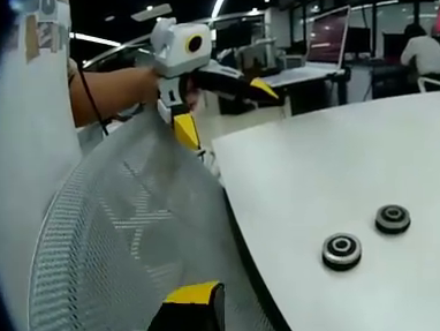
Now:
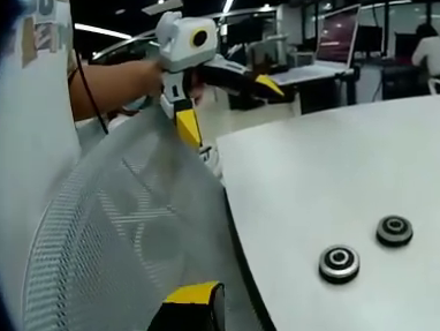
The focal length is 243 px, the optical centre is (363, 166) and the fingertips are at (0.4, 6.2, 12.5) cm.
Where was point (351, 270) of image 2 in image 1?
[354, 256]
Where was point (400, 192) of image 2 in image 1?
[395, 184]
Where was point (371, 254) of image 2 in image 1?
[371, 241]
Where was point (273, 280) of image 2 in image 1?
[278, 271]
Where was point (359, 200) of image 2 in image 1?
[355, 194]
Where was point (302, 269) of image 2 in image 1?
[305, 258]
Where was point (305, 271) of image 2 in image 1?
[309, 259]
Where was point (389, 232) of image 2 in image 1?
[388, 220]
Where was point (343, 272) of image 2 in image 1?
[346, 259]
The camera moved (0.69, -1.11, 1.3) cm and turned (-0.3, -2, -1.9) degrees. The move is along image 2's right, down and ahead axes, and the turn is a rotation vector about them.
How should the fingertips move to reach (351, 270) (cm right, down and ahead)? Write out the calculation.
Match in image 1: (354, 256)
Lens distortion: too large to triangulate
Estimated depth ≈ 22.6 cm
Right of the camera ≈ -1.1 cm
Down from the camera ≈ 10.2 cm
From the fingertips = (right, down, depth) - fingertips = (-1.1, 10.2, 22.6) - (0.4, 6.2, 12.5) = (-1.5, 4.0, 10.1) cm
Between the fingers? no
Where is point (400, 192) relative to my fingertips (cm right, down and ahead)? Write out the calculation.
Match in image 1: (395, 184)
Lens distortion: small
Without the rotation = (395, 184) rotated by (0.3, 2, 1.9) degrees = (403, 184)
Parallax in y = 184 - 192 = -8 px, too small to triangulate
Estimated depth ≈ 37.4 cm
Right of the camera = (x - centre x) × depth / focal length = (400 - 363) × 37.4 / 243 = 5.7 cm
Down from the camera = (y - centre y) × depth / focal length = (192 - 166) × 37.4 / 243 = 4.0 cm
From the fingertips = (right, down, depth) - fingertips = (5.7, 4.0, 37.4) - (0.4, 6.2, 12.5) = (5.3, -2.2, 24.9) cm
Between the fingers? no
